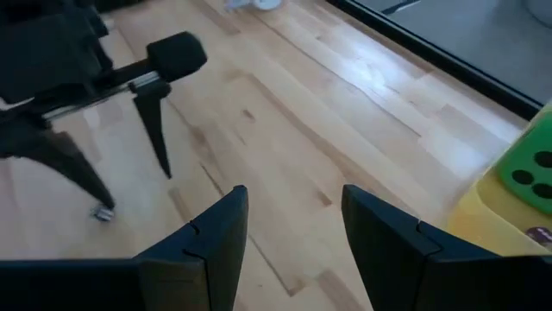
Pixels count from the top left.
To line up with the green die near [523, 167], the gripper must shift right.
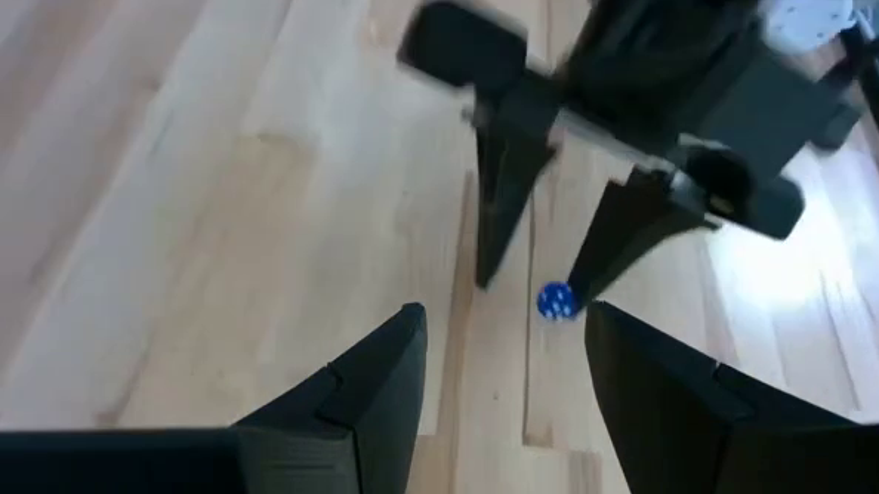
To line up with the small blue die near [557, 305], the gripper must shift right.
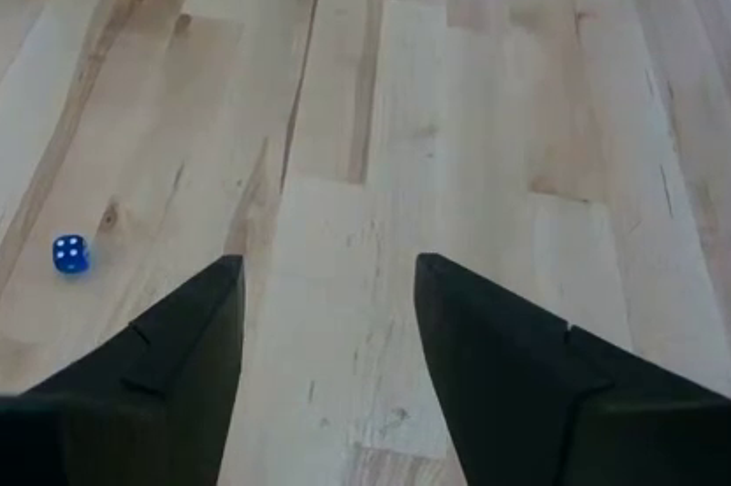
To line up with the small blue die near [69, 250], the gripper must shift left.
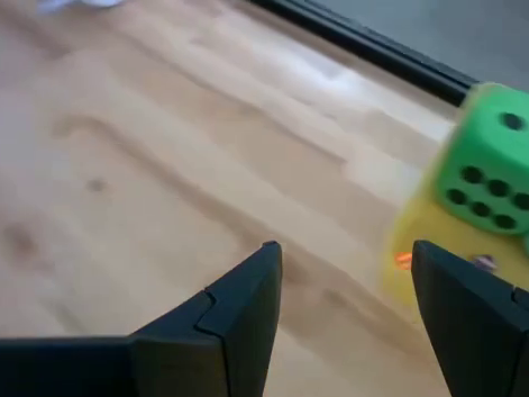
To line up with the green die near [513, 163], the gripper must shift right.
